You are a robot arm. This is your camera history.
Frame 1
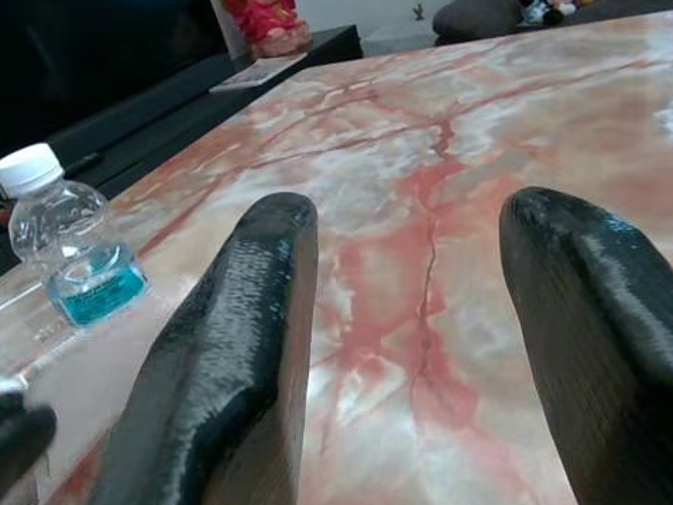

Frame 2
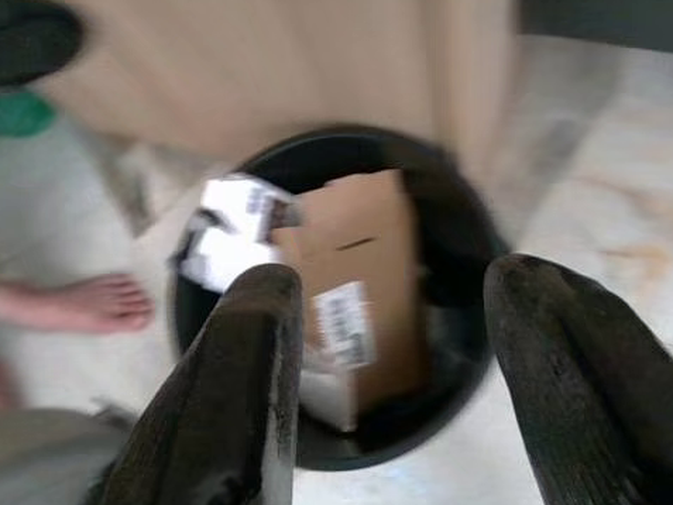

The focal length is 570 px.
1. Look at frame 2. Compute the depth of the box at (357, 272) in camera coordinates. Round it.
around 23 in
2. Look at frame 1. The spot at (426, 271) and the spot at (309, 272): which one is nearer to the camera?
the spot at (309, 272)
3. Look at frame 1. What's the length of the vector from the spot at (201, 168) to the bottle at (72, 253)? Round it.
around 14 in
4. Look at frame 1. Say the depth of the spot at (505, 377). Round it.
around 10 in
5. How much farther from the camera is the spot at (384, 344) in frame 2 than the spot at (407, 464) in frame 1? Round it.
15 in
